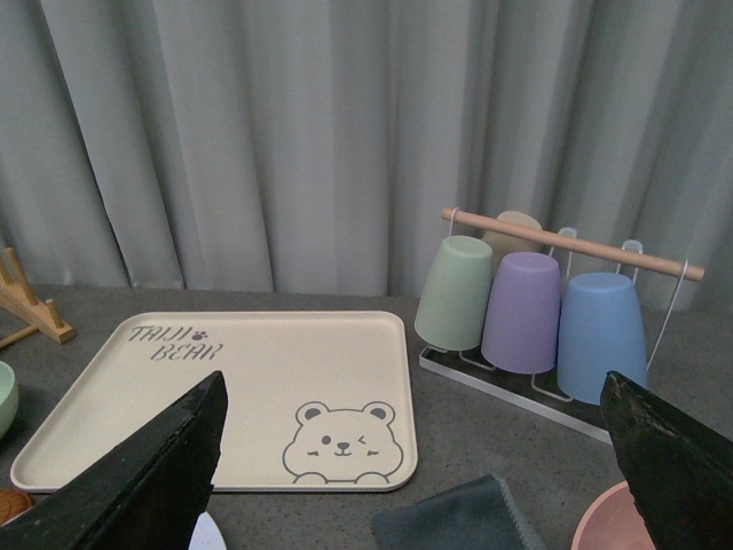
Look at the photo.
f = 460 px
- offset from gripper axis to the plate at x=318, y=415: left: 6 cm, down: 29 cm
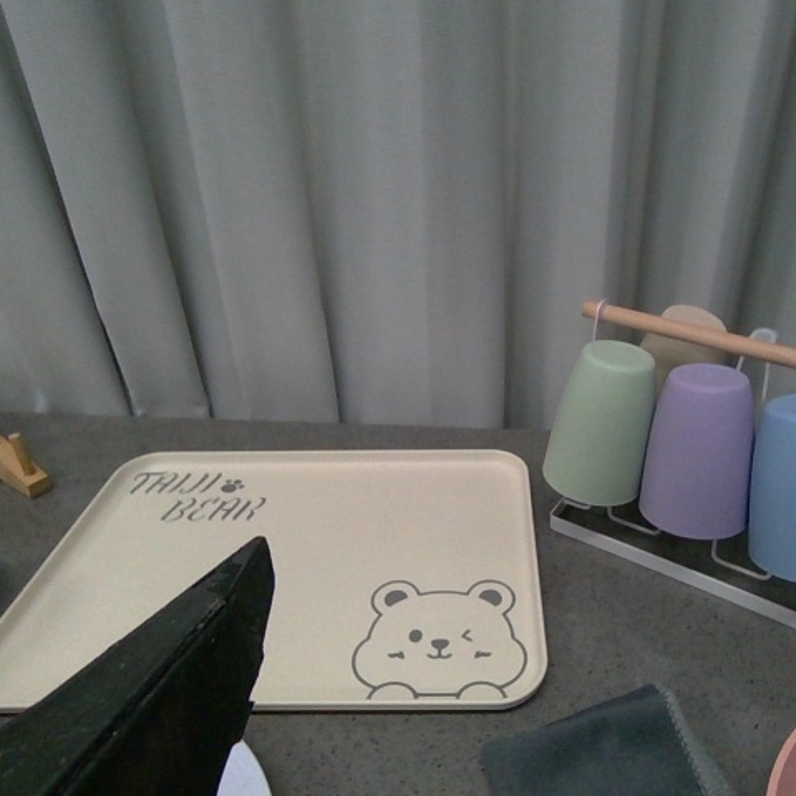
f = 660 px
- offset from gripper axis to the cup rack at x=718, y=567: right: 17 cm, down: 28 cm
